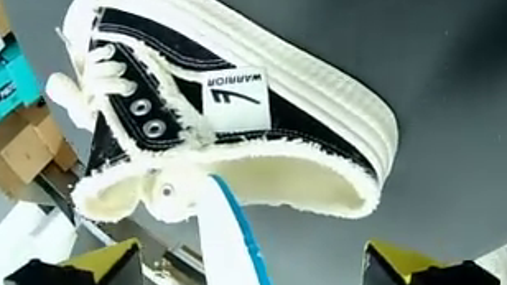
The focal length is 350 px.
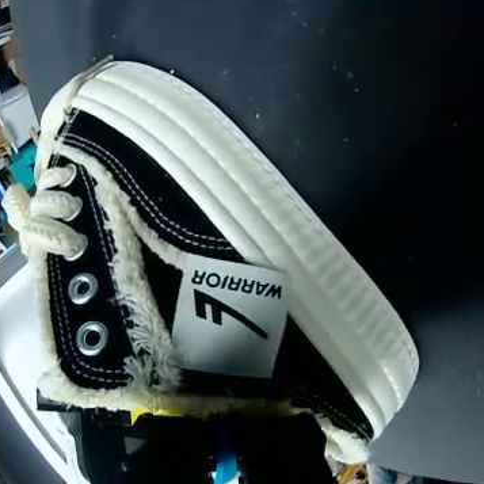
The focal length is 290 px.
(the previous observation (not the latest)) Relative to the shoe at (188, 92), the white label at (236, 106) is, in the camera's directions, 2.6 cm right, 0.7 cm down and 1.1 cm back.
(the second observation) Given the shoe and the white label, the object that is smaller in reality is the white label.
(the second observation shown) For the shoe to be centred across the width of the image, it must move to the right.
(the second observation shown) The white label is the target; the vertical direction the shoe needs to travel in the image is down.
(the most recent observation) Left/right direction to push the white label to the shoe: left.
